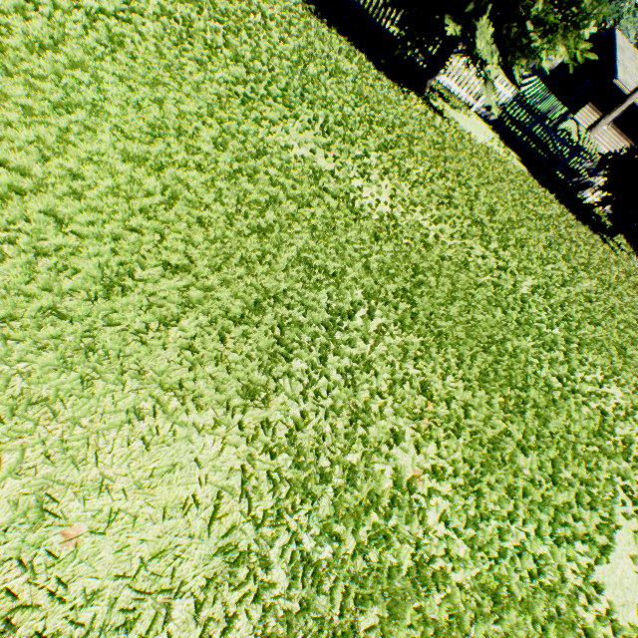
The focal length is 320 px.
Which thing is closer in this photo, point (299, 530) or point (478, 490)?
point (299, 530)

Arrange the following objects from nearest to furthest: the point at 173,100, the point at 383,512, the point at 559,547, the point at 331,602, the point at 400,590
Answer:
the point at 331,602 < the point at 400,590 < the point at 383,512 < the point at 559,547 < the point at 173,100

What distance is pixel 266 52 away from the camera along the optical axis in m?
5.68

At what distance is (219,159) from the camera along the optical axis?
3.52 m

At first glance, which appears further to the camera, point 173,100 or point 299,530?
point 173,100

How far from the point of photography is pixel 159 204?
2.82 metres

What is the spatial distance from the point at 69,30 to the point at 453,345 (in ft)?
18.2

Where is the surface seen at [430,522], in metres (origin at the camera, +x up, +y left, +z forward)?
(-1.63, -0.89, 2.54)

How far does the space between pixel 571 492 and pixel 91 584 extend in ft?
14.2

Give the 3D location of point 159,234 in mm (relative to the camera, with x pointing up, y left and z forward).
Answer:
(711, 1342, 2693)

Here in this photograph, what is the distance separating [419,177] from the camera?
6254mm

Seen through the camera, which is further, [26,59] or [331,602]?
[26,59]

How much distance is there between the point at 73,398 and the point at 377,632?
7.54 feet

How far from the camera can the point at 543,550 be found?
2951mm

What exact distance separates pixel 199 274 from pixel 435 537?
2.82 meters

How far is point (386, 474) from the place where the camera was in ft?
8.45

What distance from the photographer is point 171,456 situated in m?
1.94

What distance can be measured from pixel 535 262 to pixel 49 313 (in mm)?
8190

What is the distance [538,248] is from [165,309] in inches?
326

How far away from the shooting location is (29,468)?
5.32 feet

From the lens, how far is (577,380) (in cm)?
491

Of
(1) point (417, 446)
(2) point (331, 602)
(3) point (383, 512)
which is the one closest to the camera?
(2) point (331, 602)

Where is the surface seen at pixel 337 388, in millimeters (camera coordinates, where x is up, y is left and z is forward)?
(-604, -161, 2781)
